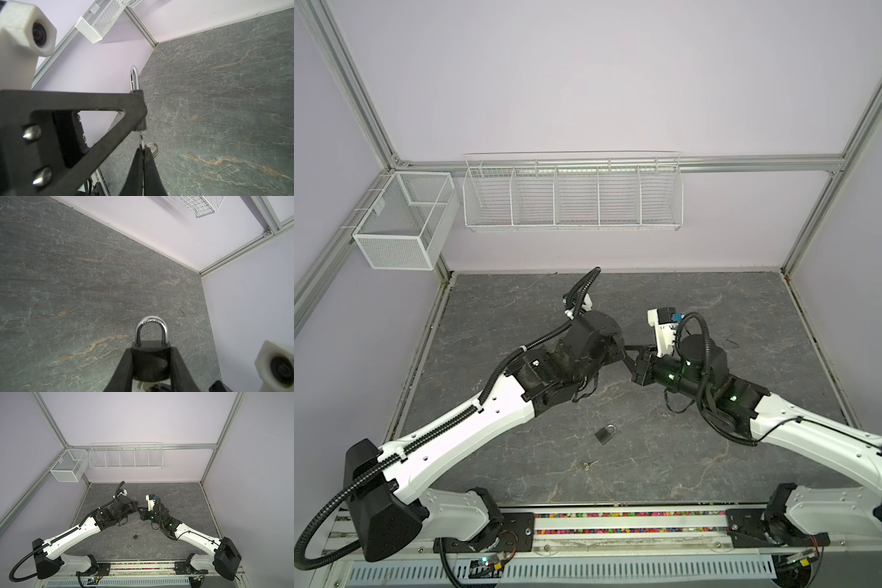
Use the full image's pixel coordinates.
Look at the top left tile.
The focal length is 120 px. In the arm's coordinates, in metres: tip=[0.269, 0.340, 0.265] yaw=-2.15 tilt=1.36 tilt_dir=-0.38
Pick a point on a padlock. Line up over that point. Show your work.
Padlock: at (141, 127)
Spot straight below the gripper: (141, 154)
Offset right in the picture ≈ 0.015 m
Offset up in the picture ≈ 0.010 m
Picture right, in the arm's axes = (cos(yaw), sin(yaw)) = (cos(-2.15), sin(-2.15)) = (-0.547, -0.837)
Picture up, in the arm's axes = (-sin(yaw), cos(yaw)) = (0.837, -0.547)
Move = offset right × picture right + offset up × picture up = 0.015 × (-0.547, -0.837) + 0.010 × (0.837, -0.547) = (0.000, -0.018) m
Target = tip + move = (0.269, 0.340) + (0.000, -0.018) = (0.269, 0.322) m
Distance to move = √(0.000² + (-0.018)²) = 0.018 m
Already lined up (within 0.02 m)? 0.018 < 0.02, so yes
